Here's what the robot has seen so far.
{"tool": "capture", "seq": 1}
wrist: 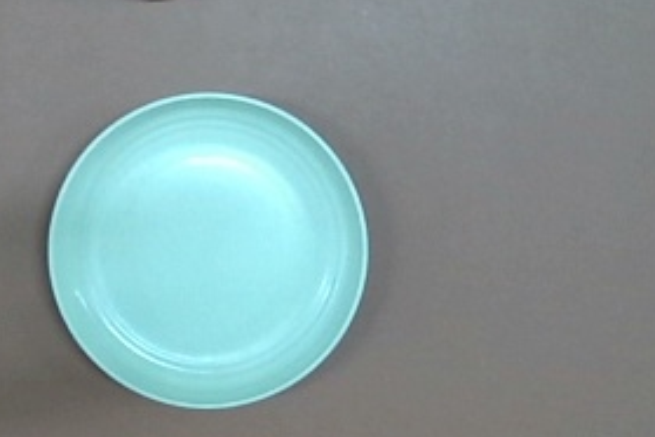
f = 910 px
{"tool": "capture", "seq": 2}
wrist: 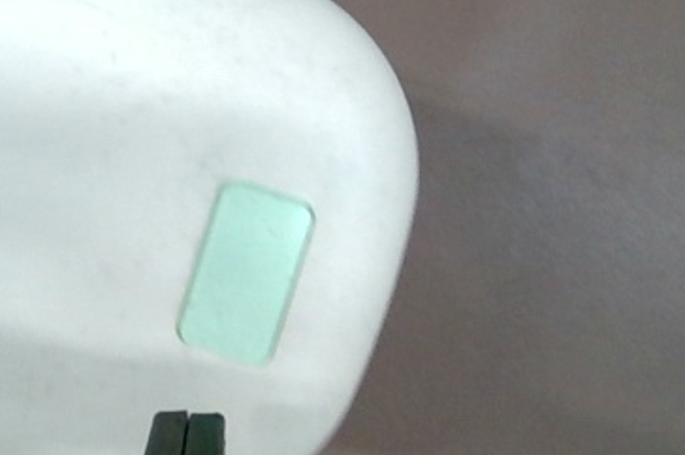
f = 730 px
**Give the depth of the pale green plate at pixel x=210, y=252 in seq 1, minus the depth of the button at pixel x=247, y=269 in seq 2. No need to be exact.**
37 cm

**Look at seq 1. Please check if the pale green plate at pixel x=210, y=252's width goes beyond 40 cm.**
No

